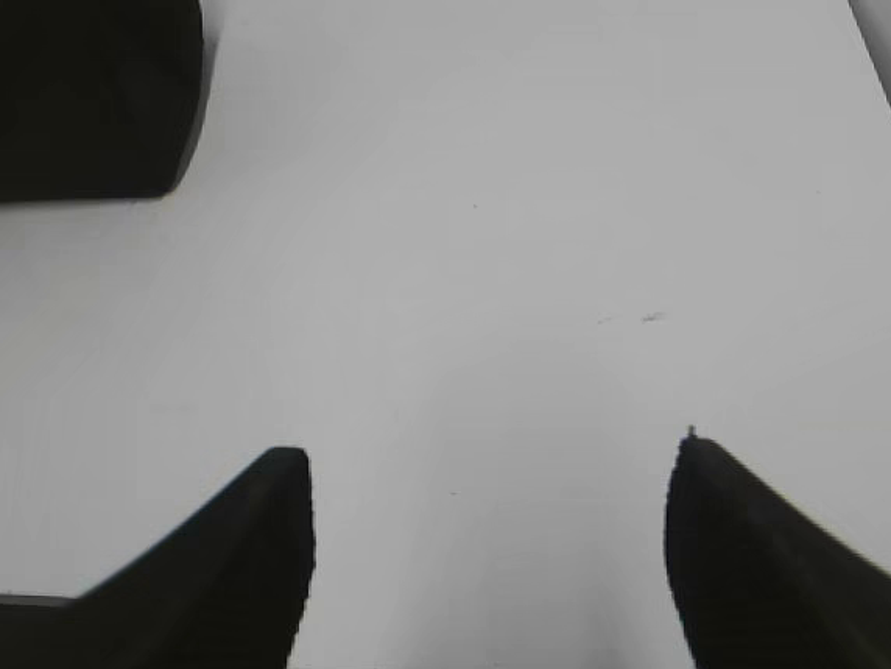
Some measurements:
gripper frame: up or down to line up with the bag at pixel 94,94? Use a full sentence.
In the end effector's frame, pointing straight at the bag at pixel 94,94 requires the gripper to move up.
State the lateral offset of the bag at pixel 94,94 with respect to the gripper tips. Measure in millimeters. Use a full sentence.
Seen from the wrist camera, the bag at pixel 94,94 is offset from the fingertips by 194 millimeters to the left.
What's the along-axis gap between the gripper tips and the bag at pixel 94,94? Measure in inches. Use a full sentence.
Along where the gripper points, the separation between its tips and the bag at pixel 94,94 is 12.2 inches.
